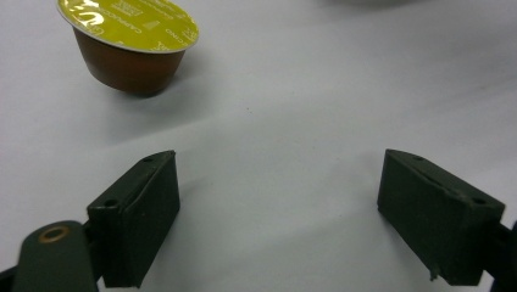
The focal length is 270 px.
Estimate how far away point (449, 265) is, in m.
0.064
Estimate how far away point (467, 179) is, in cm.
10.8
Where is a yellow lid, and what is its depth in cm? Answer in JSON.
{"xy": [143, 26], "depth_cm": 11.1}
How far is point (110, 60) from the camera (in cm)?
10.8
